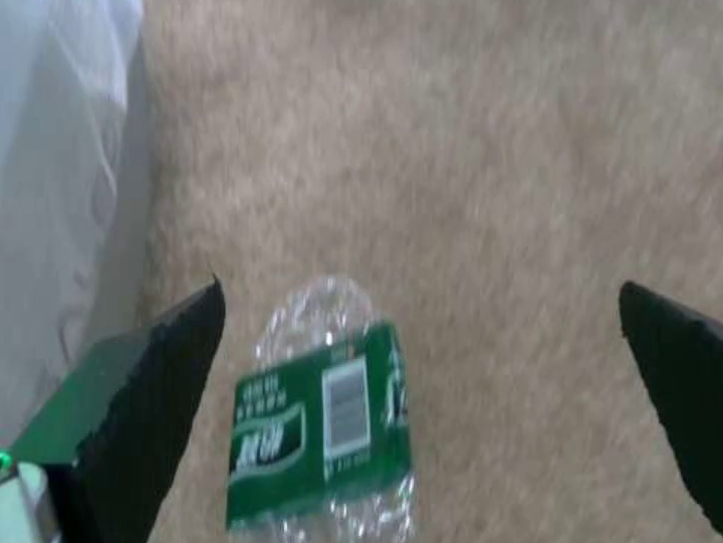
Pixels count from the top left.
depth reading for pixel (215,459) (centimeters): 25
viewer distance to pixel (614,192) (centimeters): 27
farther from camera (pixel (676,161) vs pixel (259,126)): pixel (259,126)
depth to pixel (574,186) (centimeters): 27
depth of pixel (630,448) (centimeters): 21
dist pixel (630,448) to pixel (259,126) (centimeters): 26
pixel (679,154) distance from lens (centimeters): 27
